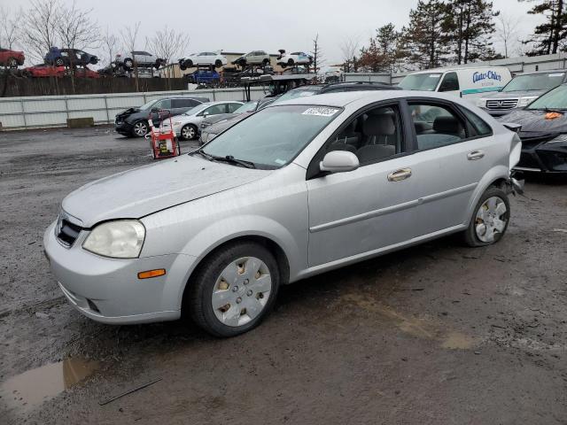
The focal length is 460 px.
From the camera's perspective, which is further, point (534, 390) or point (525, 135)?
point (525, 135)

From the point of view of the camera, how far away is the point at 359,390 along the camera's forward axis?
2508mm

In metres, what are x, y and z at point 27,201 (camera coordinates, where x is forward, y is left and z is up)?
(7.48, 4.16, 0.18)

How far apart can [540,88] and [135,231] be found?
1165 centimetres

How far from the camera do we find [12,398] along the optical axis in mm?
2551

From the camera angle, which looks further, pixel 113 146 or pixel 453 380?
pixel 113 146

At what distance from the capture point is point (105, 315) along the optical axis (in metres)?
2.75

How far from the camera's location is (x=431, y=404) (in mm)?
2377

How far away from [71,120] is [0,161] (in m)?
15.7

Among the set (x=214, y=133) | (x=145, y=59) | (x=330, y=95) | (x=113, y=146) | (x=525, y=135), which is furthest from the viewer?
(x=145, y=59)

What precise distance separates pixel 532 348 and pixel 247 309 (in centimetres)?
181

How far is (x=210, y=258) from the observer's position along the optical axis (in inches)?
113

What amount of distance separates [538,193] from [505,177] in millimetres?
2822

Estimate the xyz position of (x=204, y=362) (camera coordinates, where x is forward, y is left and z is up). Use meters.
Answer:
(2.81, 0.48, -0.92)

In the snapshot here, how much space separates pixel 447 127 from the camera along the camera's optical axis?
4.27 meters

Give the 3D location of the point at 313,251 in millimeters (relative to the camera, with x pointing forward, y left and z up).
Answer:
(3301, -213, -283)

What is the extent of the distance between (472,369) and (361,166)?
1611mm

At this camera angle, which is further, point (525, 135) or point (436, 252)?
point (525, 135)

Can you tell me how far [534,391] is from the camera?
245cm

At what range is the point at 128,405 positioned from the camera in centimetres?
245

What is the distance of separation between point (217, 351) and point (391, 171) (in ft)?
6.18

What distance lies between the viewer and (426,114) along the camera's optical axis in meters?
4.14

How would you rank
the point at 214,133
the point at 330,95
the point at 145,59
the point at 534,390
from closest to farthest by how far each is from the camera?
the point at 534,390 < the point at 330,95 < the point at 214,133 < the point at 145,59
